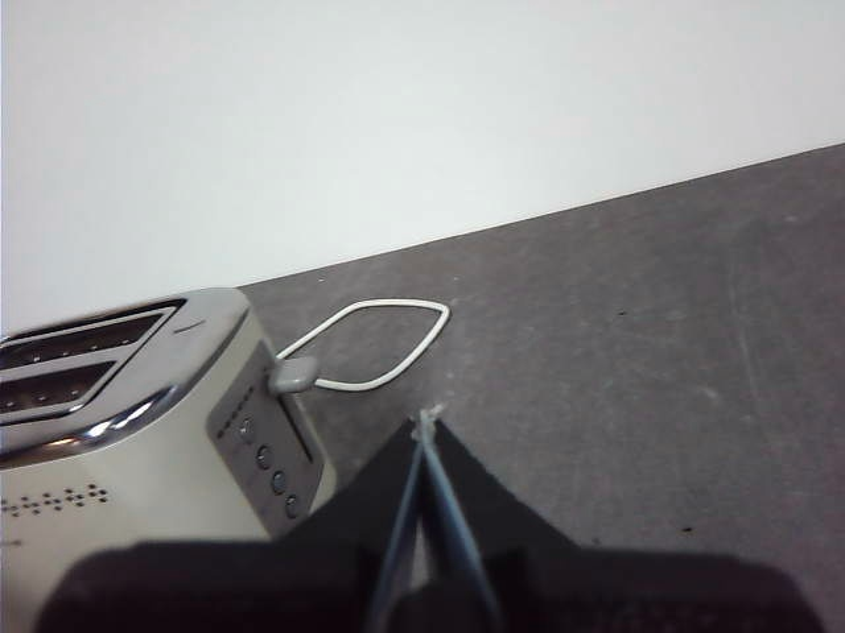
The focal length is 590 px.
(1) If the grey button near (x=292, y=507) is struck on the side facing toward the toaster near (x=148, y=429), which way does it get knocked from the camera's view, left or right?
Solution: right
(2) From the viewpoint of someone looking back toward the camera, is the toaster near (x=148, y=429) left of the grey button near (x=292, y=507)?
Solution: no
